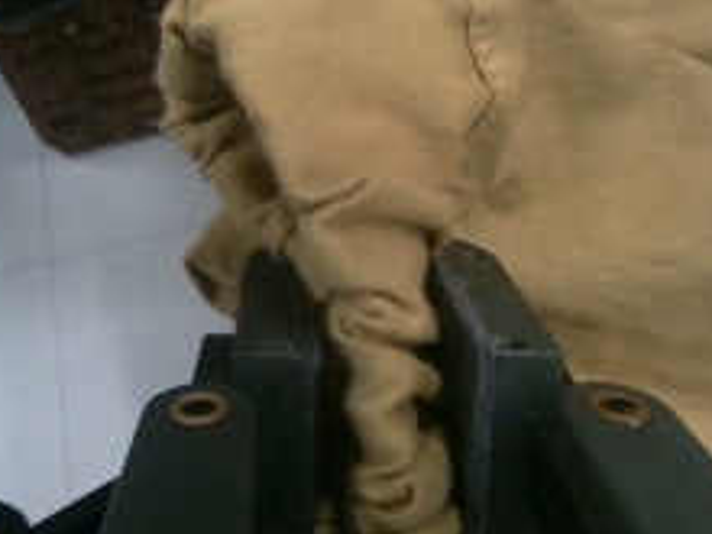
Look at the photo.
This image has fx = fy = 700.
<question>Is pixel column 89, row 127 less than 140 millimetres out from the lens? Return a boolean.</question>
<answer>False</answer>
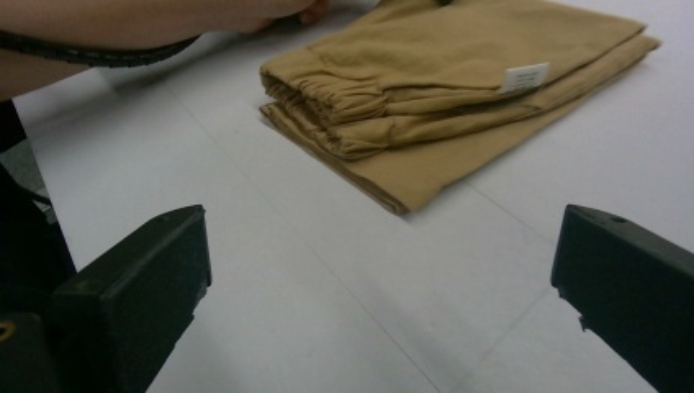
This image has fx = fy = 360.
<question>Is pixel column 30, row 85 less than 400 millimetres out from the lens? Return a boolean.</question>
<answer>True</answer>
